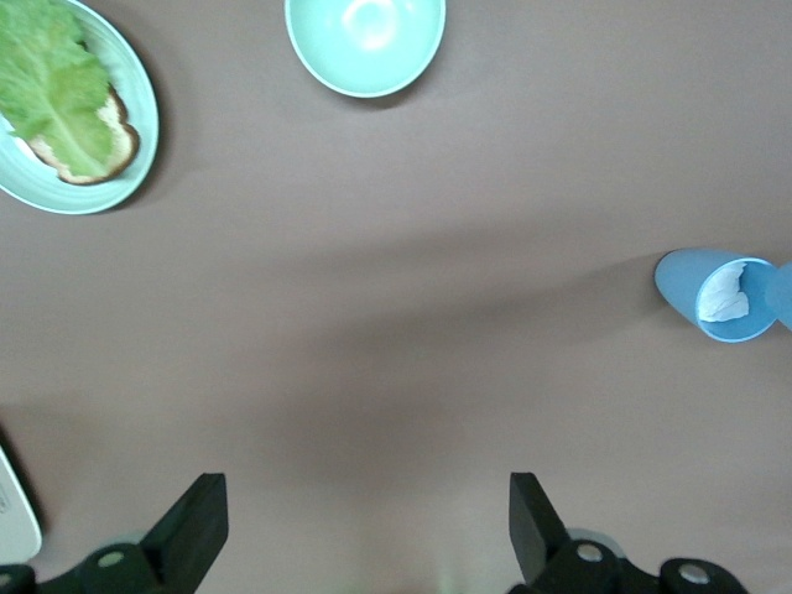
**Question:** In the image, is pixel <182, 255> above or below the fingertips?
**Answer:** above

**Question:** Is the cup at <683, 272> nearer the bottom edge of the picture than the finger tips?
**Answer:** no

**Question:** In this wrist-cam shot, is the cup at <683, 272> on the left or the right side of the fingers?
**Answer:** right

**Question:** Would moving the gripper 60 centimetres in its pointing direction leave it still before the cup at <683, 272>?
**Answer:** no

